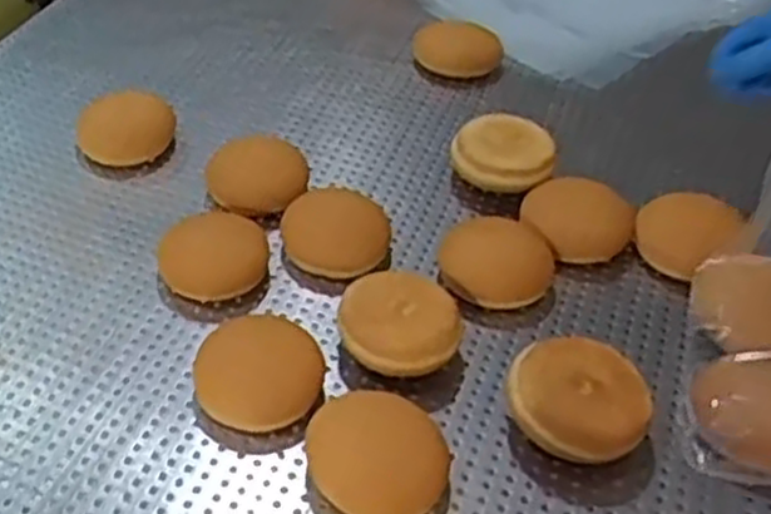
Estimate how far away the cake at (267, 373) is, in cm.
71.6
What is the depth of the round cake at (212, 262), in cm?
82.9
